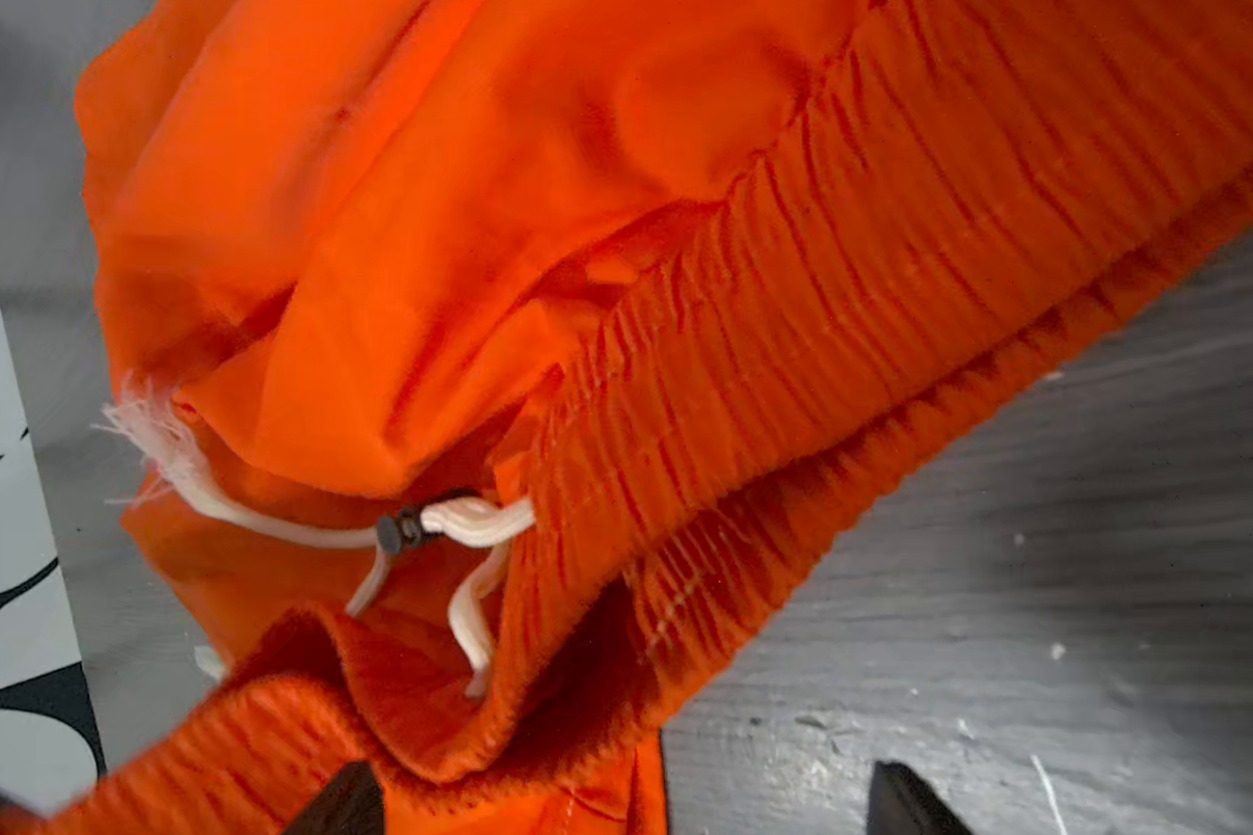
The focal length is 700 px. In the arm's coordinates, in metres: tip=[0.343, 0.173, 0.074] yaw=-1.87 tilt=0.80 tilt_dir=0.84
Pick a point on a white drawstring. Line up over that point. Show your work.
White drawstring: pixel (463, 518)
Where the gripper would land: (817, 637)
Error right in the picture ≈ -0.071 m
Error up in the picture ≈ 0.015 m
Picture right, in the arm's axes = (cos(yaw), sin(yaw)) = (cos(-1.87), sin(-1.87)) = (-0.295, -0.956)
Picture up, in the arm's axes = (-sin(yaw), cos(yaw)) = (0.956, -0.295)
Move = error right × picture right + error up × picture up = -0.071 × (-0.295, -0.956) + 0.015 × (0.956, -0.295) = (0.035, 0.063) m
Target = tip + move = (0.343, 0.173) + (0.035, 0.063) = (0.378, 0.236) m
Distance to move = √(0.035² + 0.063²) = 0.072 m
Lined up before the move (within 0.02 m)? 0.072 ≥ 0.02, so no
